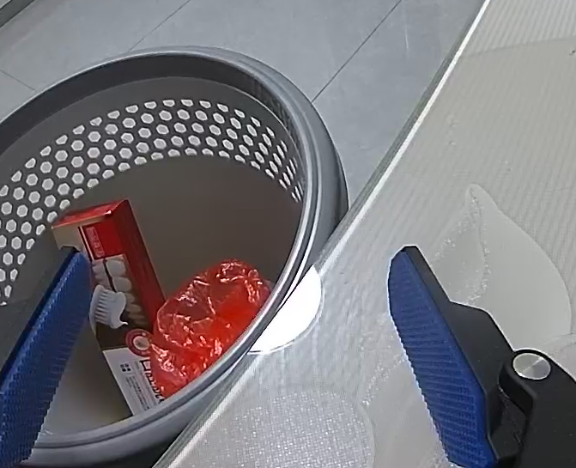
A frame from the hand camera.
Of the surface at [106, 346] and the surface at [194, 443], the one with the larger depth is the surface at [106, 346].
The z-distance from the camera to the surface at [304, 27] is 1.509 meters.
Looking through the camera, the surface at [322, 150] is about 0.244 meters away.
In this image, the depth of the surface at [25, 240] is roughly 0.363 meters.
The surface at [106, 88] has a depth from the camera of 0.340 meters.
